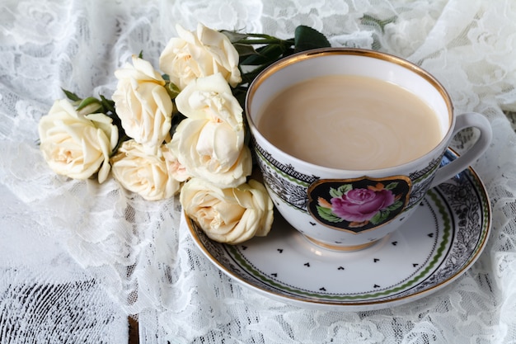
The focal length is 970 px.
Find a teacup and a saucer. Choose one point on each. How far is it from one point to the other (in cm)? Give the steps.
Teacup: pixel (344, 175), depth ≈ 41.8 cm
Saucer: pixel (372, 266), depth ≈ 46.5 cm
Gap across the image ≈ 4.8 cm
Depth gap = 46.5 - 41.8 = 4.7 cm
Straight-line distance = sqrt(gap across the image^2 + depth gap^2) = sqrt(4.8^2 + 4.7^2) = 6.7 cm
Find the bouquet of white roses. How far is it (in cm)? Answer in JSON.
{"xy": [177, 128], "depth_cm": 45.4}
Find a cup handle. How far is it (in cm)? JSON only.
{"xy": [471, 151], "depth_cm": 46.7}
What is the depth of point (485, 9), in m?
0.587
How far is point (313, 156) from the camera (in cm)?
44.4
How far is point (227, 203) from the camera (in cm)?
46.4
